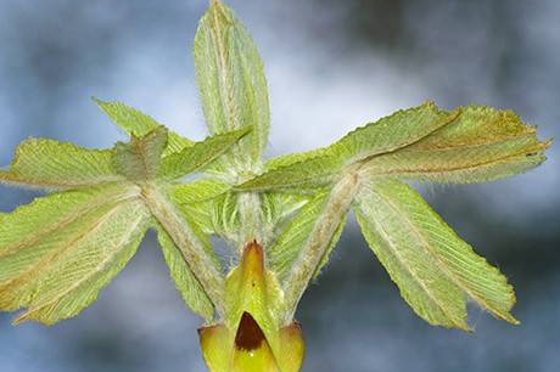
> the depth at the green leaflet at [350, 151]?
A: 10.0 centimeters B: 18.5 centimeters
B
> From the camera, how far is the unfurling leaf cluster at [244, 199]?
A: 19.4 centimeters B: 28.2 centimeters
A
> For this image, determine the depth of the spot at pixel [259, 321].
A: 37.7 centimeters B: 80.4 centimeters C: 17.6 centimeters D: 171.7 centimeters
C
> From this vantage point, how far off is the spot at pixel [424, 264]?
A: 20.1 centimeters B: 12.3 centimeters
A
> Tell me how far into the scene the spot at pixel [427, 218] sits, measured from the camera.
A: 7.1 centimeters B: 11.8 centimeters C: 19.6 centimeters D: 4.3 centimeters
C
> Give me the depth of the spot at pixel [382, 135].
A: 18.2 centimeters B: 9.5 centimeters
A
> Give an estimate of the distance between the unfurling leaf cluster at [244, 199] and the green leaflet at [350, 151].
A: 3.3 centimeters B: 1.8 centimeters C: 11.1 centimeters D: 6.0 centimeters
B
